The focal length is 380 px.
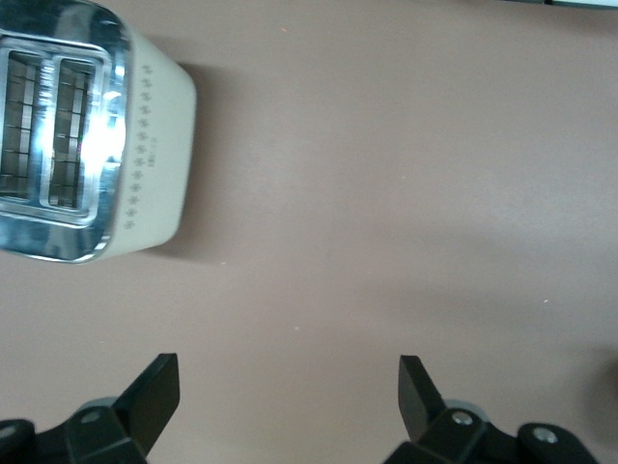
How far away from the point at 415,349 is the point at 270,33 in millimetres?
466

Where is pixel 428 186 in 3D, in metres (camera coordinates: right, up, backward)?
(0.153, 0.066, -0.492)

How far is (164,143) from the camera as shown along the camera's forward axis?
419 millimetres

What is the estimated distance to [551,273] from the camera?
1.603ft

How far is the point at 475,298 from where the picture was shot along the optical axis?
19.66 inches

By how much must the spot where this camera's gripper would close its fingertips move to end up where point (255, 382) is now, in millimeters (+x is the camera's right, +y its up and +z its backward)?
(-71, -147, -370)

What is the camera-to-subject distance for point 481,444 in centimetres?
9.7

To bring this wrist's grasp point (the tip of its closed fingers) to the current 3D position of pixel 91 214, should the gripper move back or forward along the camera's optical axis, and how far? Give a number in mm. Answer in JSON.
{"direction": "forward", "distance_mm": 188}

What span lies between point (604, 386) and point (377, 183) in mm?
407

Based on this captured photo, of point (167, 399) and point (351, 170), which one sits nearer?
point (167, 399)

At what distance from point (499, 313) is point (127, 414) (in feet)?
1.623

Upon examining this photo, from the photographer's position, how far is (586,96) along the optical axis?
0.468 metres

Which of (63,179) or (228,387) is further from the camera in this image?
(228,387)

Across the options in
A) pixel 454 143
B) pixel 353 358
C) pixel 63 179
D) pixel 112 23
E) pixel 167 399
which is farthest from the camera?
pixel 353 358

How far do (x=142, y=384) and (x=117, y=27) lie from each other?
33.8cm

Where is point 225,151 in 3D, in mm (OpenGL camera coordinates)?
(-118, 115, -509)

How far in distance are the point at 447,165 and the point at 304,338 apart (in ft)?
0.993

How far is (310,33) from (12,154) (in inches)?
14.44

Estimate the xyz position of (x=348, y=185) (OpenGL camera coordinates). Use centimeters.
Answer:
(4.8, 6.8, -50.0)

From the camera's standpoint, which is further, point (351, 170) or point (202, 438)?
point (202, 438)

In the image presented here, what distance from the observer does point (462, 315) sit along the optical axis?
0.503m

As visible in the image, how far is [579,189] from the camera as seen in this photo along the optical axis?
0.477m

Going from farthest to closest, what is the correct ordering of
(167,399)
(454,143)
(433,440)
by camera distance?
(454,143) > (167,399) > (433,440)

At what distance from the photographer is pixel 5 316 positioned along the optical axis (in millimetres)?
557

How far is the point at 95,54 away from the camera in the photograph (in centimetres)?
33.8

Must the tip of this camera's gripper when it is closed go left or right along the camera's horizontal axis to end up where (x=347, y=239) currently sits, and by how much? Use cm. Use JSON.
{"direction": "right", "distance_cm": 5.8}

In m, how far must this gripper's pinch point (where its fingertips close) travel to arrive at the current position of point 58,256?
0.307
